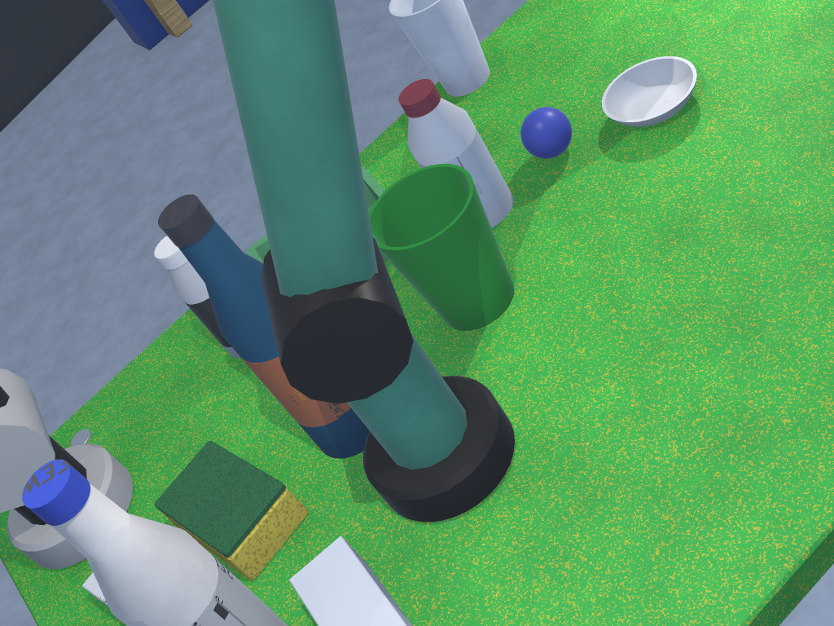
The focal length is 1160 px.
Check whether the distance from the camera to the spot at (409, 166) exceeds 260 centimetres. No
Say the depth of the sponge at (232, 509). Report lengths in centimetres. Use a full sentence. Along the camera's viewing axis, the sponge at (232, 509) is 81.1 centimetres out.
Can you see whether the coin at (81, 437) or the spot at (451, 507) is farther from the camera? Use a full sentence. Of the coin at (81, 437) and the spot at (451, 507), the more remote from the camera is the coin at (81, 437).
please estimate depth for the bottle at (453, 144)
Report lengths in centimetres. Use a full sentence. The distance from the camera to the bottle at (453, 144) is 89.4 centimetres.
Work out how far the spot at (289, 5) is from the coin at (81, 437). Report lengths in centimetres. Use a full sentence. The spot at (289, 5) and the coin at (81, 437) sit about 57.9 centimetres from each other.
